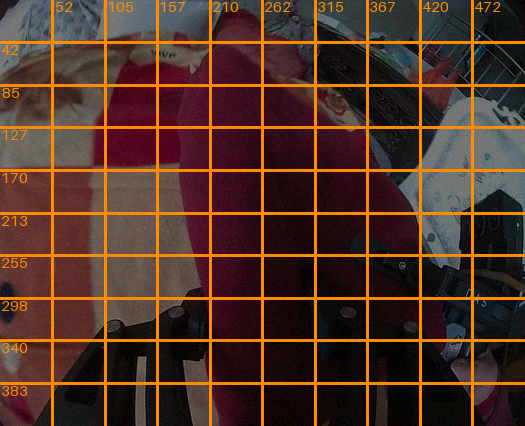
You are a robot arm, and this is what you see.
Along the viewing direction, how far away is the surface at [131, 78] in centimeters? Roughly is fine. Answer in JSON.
{"answer_cm": 25}
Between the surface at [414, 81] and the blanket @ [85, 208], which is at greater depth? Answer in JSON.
{"answer": "surface at [414, 81]"}
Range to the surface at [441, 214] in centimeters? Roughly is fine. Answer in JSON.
{"answer_cm": 46}
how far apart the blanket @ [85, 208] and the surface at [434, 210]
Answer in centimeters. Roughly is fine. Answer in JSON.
{"answer_cm": 72}
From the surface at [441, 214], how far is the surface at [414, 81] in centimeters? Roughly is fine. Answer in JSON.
{"answer_cm": 69}
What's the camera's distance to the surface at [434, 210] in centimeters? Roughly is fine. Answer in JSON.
{"answer_cm": 48}
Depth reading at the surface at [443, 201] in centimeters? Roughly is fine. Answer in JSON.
{"answer_cm": 46}
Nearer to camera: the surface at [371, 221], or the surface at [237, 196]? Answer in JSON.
{"answer": "surface at [237, 196]"}
